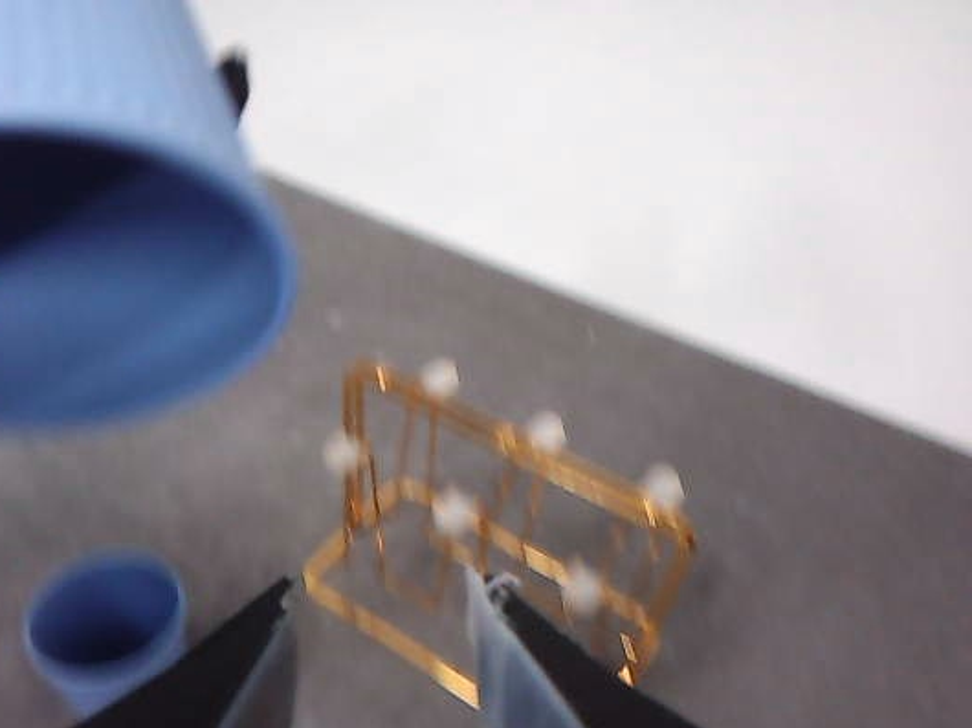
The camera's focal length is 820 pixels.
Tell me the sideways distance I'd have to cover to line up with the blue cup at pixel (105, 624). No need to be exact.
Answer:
It's 18 cm to the left.
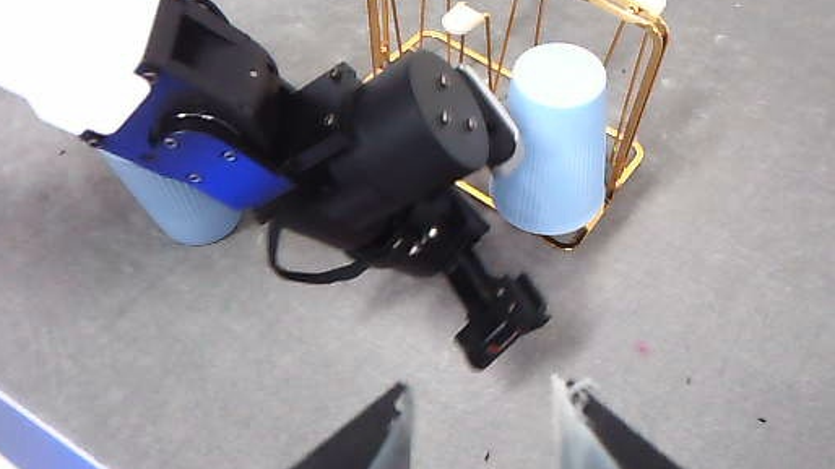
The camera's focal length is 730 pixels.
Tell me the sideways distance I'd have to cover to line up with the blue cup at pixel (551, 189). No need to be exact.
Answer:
It's 4 cm to the right.
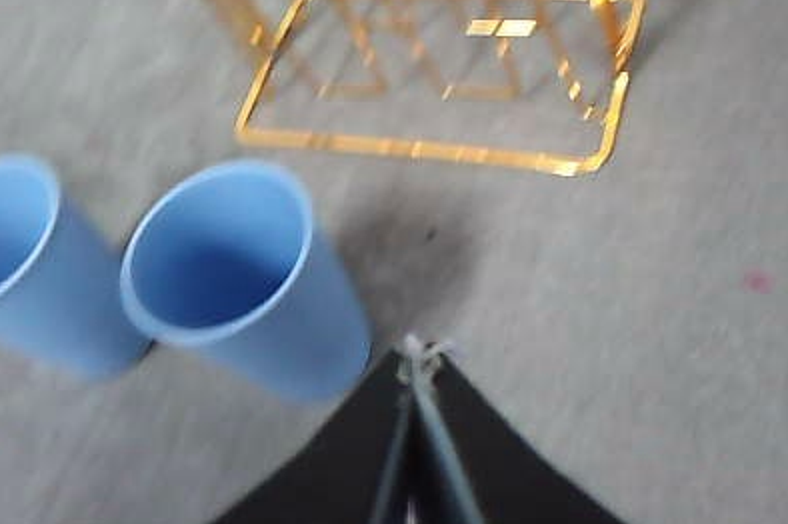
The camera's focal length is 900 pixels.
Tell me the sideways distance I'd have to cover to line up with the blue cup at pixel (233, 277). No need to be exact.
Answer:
It's 9 cm to the left.
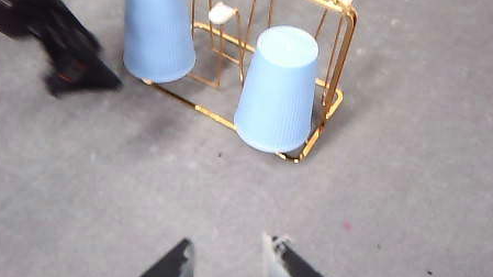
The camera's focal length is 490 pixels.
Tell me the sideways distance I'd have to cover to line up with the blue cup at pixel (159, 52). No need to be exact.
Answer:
It's 8 cm to the left.
